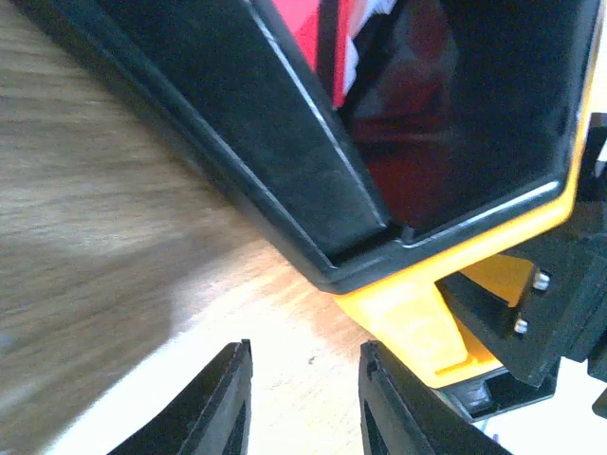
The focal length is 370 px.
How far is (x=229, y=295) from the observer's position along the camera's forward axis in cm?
11.5

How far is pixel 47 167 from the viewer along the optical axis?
0.073 m

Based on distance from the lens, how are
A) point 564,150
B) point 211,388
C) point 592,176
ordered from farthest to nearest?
point 592,176 > point 564,150 > point 211,388

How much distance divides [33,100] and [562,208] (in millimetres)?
120

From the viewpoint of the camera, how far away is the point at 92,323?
83 millimetres

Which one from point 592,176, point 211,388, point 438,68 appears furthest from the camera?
point 592,176

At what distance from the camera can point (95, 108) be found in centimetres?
7.8

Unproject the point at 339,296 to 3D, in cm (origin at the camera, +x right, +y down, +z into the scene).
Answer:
(1.1, 1.9, 10.7)

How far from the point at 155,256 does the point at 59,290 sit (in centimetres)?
2.2

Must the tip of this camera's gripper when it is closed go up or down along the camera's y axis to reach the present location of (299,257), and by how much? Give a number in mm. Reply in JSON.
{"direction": "up", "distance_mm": 28}

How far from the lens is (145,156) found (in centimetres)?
8.8

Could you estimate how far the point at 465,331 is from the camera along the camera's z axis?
0.151m

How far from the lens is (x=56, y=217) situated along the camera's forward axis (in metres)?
0.075

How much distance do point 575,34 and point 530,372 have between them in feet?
0.342

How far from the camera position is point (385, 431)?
75mm

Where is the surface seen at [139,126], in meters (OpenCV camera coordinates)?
(-0.038, -0.024, 0.086)

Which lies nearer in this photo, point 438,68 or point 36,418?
point 36,418

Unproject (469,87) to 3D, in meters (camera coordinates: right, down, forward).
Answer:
(0.049, -0.042, 0.109)

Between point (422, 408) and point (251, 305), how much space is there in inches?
2.86

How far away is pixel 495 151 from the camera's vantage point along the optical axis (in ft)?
0.321

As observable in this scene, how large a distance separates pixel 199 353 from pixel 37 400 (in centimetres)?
4.1

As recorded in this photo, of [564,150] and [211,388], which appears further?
[564,150]

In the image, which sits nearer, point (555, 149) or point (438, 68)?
point (555, 149)

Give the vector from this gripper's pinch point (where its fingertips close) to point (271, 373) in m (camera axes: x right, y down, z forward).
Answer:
(-0.012, 0.018, 0.041)

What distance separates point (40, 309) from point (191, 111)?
0.170 ft

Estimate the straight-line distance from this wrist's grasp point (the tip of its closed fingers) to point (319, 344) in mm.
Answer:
64

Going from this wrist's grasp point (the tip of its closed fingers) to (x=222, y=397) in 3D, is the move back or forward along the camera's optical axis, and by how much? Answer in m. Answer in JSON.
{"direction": "back", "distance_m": 0.025}
